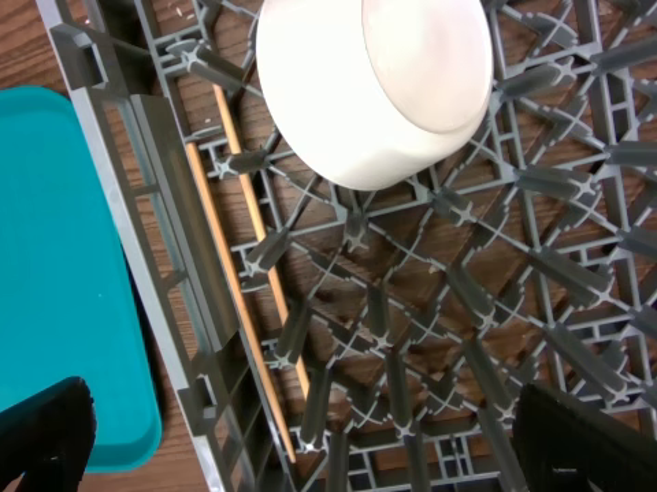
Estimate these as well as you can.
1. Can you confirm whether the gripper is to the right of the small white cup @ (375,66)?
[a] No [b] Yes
[a]
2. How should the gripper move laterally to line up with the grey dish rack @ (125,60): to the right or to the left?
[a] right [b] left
[b]
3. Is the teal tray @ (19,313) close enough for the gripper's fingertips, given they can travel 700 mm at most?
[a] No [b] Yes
[b]
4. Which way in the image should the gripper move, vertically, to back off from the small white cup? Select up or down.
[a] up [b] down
[b]
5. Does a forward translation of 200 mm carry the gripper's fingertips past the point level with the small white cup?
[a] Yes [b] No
[a]
